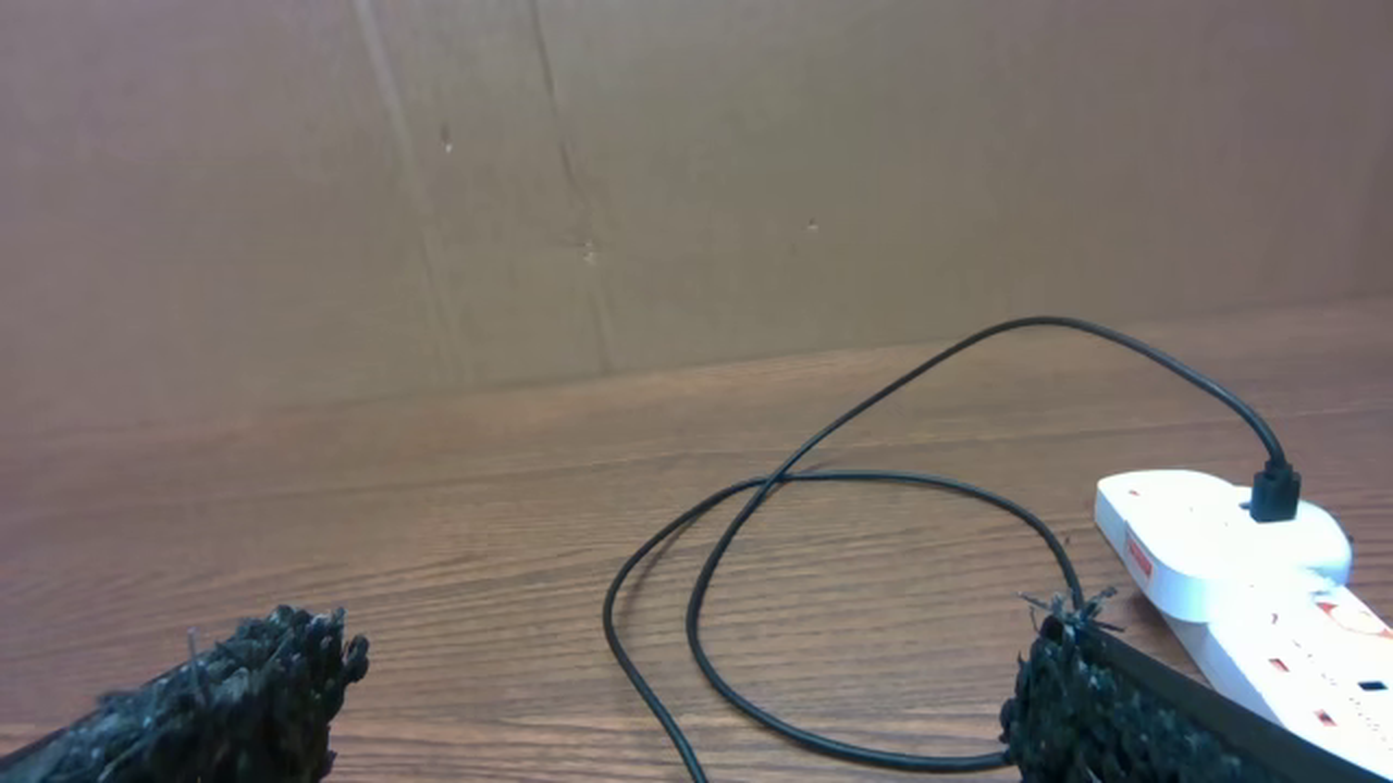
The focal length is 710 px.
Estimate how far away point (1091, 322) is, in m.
0.585
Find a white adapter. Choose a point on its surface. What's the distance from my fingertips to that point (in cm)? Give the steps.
Where the fingertips would meet: at (688, 647), depth ≈ 9.5 cm
White adapter: at (1241, 577), depth ≈ 26.1 cm
Forward = object depth − fingertip depth = 26.1 − 9.5 = 16.6 cm
Right of the fingertips ≈ 20.6 cm
Down from the fingertips ≈ 3.6 cm
Distance = √(forward² + right² + down²) = √(16.6² + 20.6² + 3.6²) = 26.7 cm
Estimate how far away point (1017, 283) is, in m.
0.585
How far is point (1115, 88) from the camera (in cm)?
51.4
